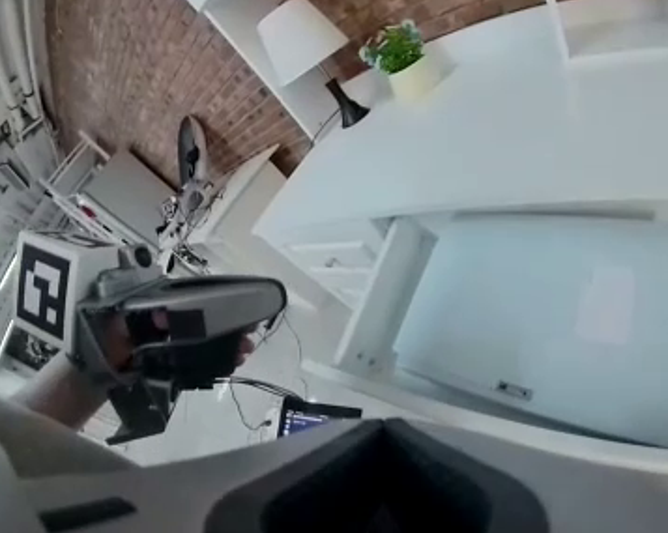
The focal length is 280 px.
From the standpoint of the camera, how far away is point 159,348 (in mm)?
182

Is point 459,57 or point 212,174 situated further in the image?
point 212,174

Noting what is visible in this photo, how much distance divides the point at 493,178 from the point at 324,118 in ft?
2.338

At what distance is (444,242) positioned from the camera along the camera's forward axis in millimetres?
388

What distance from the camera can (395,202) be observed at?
416 mm

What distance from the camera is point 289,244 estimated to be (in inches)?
28.06

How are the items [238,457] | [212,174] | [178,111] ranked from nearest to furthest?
[238,457] → [178,111] → [212,174]

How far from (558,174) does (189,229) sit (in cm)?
150.8

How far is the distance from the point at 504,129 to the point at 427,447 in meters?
0.453

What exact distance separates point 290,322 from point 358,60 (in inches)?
54.52

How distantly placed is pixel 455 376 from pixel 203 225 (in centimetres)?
134.8

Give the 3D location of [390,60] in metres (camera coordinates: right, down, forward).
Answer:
(0.113, -0.483, 0.570)

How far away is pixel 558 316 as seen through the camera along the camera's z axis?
0.229 metres

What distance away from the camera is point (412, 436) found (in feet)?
0.272

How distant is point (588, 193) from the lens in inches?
8.54

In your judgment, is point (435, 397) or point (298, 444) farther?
point (435, 397)

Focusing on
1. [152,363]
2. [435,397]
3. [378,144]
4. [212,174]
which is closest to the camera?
[152,363]

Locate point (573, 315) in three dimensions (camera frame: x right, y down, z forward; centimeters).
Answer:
(24.0, 4.8, 21.9)

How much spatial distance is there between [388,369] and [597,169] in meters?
0.381

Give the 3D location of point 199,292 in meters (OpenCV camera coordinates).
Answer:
(-0.090, 0.017, 0.182)

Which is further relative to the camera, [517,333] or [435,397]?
[435,397]

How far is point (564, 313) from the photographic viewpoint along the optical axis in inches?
8.93

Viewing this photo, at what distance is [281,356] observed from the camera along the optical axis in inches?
61.97
